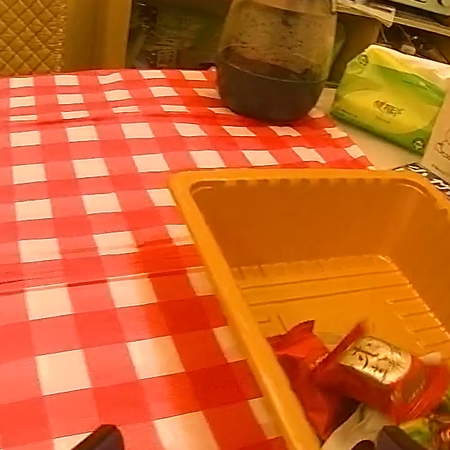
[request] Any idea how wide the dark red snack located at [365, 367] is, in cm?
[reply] 3.4 cm
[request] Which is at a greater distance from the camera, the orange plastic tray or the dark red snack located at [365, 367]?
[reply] the orange plastic tray
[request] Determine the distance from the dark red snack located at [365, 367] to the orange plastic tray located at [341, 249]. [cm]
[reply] 16.7 cm
